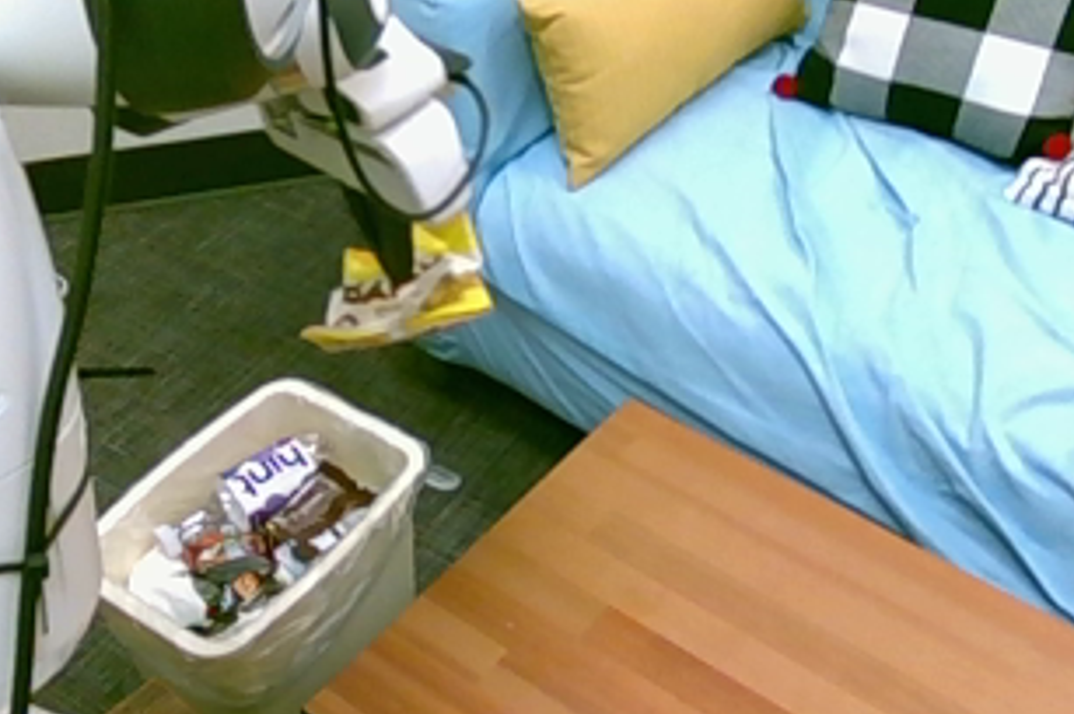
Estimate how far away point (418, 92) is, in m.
0.86
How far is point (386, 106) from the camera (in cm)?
84.7
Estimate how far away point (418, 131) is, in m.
0.86
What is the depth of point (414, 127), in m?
0.86
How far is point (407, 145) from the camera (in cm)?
86.3
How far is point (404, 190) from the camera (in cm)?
90.0
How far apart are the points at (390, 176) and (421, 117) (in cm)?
5.3
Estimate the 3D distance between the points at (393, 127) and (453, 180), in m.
0.06
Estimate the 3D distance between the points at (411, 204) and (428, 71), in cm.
8.9
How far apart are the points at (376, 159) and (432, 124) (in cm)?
5.3
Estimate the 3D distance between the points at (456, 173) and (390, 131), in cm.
5.7
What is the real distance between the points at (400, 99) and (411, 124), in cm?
1.8
